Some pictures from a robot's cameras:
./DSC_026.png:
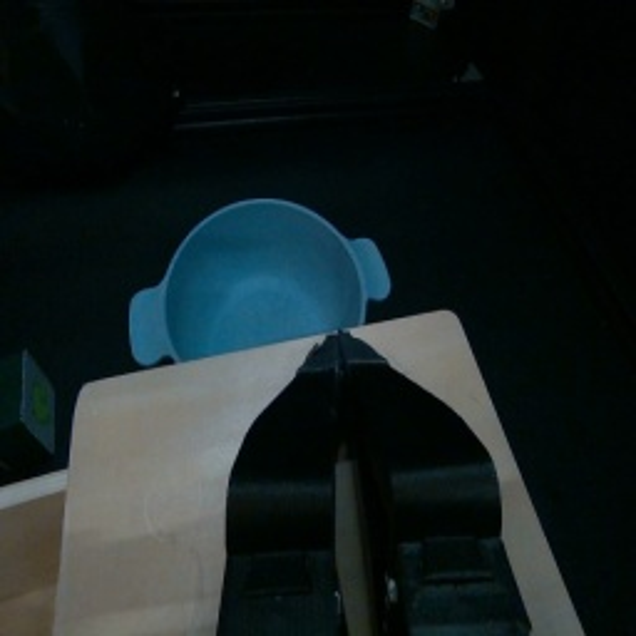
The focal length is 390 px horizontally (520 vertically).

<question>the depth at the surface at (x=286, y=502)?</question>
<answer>Along the camera's viewing axis, the surface at (x=286, y=502) is 7.0 centimetres out.</answer>
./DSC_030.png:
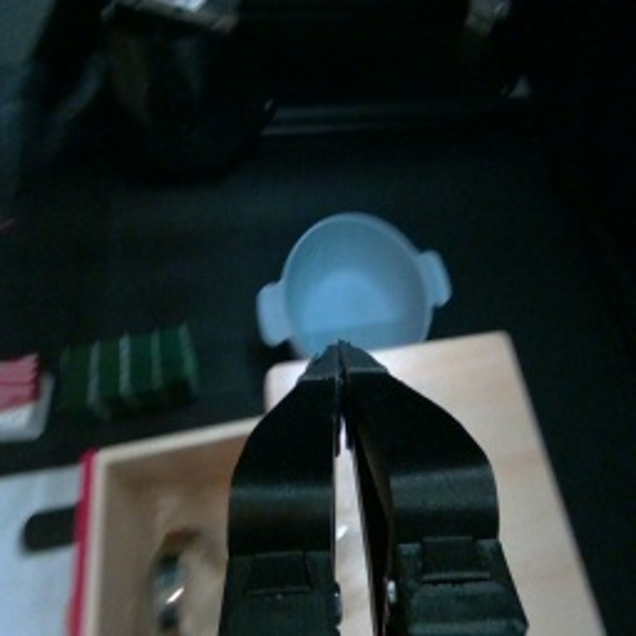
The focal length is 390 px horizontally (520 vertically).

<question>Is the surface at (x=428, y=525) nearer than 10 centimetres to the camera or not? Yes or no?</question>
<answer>yes</answer>
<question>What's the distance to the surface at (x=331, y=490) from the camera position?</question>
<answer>Seen from the camera, the surface at (x=331, y=490) lies at a depth of 7.0 centimetres.</answer>
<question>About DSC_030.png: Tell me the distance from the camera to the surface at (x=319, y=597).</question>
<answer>The z-distance from the camera to the surface at (x=319, y=597) is 6.3 centimetres.</answer>
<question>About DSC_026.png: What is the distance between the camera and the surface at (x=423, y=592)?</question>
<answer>The estimated depth of the surface at (x=423, y=592) from the camera is 6.4 centimetres.</answer>
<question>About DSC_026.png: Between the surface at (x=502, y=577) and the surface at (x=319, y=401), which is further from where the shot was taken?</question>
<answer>Of the two, the surface at (x=319, y=401) and the surface at (x=502, y=577), the farther is the surface at (x=319, y=401).</answer>
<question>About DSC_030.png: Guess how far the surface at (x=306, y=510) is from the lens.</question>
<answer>The surface at (x=306, y=510) lies at roughly 7.0 centimetres from the camera.</answer>
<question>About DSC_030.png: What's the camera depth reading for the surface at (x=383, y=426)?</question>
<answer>The camera depth at the surface at (x=383, y=426) is 8.7 centimetres.</answer>
